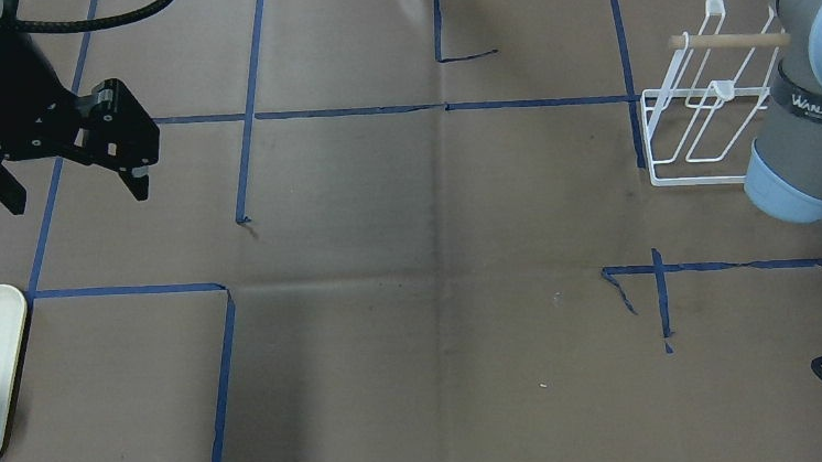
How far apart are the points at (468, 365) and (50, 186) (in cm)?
57.4
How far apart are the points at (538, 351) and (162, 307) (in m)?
0.43
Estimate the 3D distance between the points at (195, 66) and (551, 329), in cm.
59.3
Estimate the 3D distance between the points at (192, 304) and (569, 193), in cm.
46.1
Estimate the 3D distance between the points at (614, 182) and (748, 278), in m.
0.19
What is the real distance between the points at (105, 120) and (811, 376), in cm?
71.9
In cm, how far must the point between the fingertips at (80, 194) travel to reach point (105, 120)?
11.0
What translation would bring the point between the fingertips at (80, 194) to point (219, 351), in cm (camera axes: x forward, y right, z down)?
29.2, 2.5, 14.0
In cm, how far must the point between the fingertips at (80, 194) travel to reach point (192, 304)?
33.2
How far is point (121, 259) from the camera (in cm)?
91.4
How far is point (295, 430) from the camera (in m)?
0.82
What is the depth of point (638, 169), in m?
0.93
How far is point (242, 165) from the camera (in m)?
0.96
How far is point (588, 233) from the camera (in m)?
0.90
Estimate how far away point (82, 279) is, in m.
0.91
